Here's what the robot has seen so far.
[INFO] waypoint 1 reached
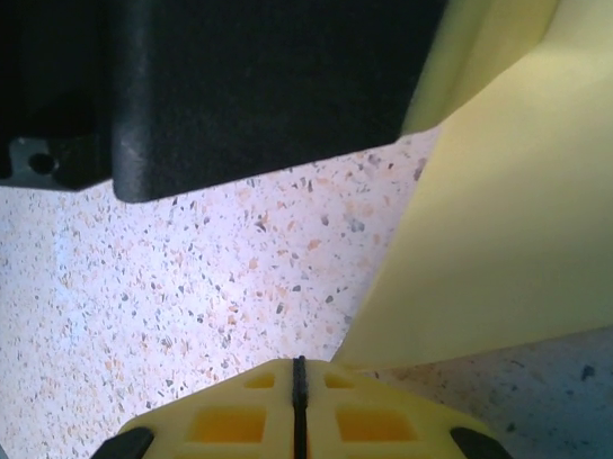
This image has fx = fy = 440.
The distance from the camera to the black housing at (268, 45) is 44 millimeters.
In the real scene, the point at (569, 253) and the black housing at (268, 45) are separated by 59 millimeters, point to point.
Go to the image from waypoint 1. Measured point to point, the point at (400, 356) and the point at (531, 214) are 38 millimeters apart.
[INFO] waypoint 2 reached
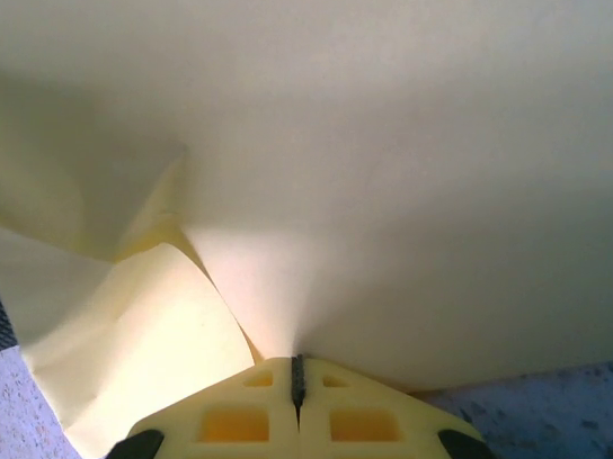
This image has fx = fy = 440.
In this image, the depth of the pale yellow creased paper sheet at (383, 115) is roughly 77 millimeters.
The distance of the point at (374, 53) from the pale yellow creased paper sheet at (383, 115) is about 11 millimeters.
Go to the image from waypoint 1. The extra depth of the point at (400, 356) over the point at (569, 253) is 20 millimeters.
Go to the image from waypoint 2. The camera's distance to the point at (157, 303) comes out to 116 millimeters.
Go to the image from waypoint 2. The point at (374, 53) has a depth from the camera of 76 millimeters.
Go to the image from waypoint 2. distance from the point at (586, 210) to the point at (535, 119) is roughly 14 millimeters
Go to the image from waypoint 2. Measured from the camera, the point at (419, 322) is 78 millimeters away.
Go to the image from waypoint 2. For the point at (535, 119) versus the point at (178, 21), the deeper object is the point at (178, 21).
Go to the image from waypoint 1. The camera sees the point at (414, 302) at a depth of 90 millimeters.
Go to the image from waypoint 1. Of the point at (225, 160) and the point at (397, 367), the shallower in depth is the point at (225, 160).
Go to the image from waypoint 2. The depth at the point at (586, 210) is 61 millimeters.
